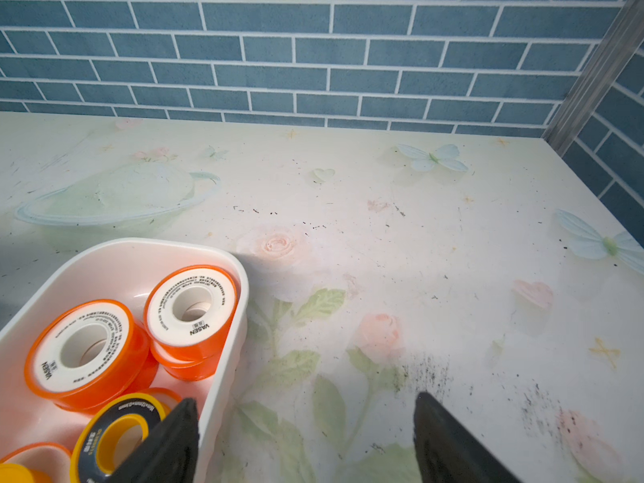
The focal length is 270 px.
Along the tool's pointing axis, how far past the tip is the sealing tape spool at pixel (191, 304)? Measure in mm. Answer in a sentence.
Ignoring sideways offset, the sealing tape spool at pixel (191, 304) is ahead of the fingertips along the approach axis by 131 mm.
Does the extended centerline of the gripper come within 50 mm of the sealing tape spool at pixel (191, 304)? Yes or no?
No.
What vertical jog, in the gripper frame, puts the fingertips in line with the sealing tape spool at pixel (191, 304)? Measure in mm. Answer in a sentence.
The up/down offset of the sealing tape spool at pixel (191, 304) from the tool axis, in the gripper's frame, is 59 mm down.
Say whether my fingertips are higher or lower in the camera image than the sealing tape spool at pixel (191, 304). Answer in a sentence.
The fingertips are lower in the camera image.
